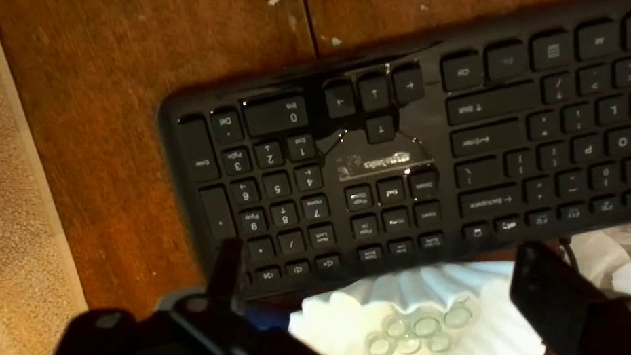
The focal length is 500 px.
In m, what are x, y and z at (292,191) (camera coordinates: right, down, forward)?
(-0.014, 0.008, 0.291)

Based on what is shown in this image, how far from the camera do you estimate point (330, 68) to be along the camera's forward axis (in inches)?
10.87

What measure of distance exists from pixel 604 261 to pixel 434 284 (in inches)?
4.87

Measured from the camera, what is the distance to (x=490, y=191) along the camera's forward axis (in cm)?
29.8

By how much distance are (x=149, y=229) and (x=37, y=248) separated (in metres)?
0.072

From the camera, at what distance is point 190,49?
0.905 ft

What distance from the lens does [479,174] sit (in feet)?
0.964

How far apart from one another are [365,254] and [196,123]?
0.127 metres

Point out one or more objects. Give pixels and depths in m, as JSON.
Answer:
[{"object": "white fluted bowl", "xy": [408, 286], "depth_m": 0.298}]

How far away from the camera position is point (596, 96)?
286 mm

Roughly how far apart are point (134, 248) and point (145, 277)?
0.075 feet

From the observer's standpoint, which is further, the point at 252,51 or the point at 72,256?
the point at 72,256

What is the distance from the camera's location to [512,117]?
0.939 ft

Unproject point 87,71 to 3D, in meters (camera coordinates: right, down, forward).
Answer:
(-0.128, -0.059, 0.275)

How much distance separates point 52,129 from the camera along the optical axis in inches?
11.23

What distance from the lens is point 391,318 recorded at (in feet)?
1.129

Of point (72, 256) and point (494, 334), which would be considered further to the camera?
point (494, 334)

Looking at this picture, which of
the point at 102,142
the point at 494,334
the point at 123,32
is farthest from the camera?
the point at 494,334
